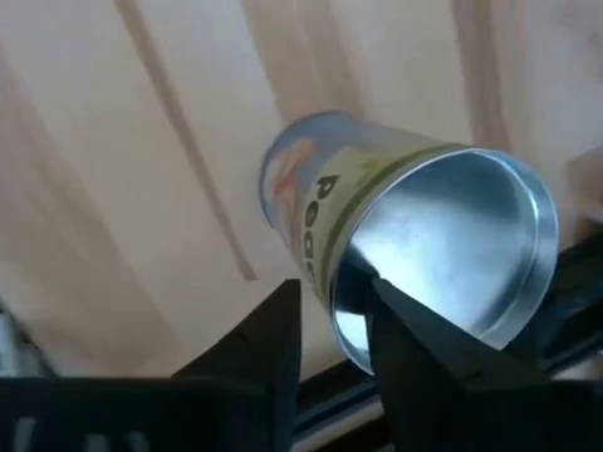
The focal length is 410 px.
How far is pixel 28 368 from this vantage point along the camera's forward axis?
0.164 meters

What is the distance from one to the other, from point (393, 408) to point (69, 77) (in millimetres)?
145

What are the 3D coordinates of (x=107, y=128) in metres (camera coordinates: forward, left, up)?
(0.148, 0.071, 0.036)

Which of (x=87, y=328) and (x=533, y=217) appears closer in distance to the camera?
(x=533, y=217)

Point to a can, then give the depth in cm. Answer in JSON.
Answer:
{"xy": [393, 215], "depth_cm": 10.6}

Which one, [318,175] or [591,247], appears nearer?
[318,175]

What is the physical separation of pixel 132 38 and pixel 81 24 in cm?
1.6

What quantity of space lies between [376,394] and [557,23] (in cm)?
19.8

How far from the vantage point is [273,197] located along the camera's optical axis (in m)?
0.147

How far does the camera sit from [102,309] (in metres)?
0.171

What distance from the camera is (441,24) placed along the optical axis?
17.1cm

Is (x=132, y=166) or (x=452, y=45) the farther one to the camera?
(x=452, y=45)

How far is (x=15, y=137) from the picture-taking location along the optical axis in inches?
5.54

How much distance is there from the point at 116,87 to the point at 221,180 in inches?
2.00

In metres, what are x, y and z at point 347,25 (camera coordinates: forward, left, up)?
(0.160, -0.018, 0.078)

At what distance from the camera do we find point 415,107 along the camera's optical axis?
0.180m

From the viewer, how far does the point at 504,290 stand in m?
0.120

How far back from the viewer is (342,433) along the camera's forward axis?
0.217m
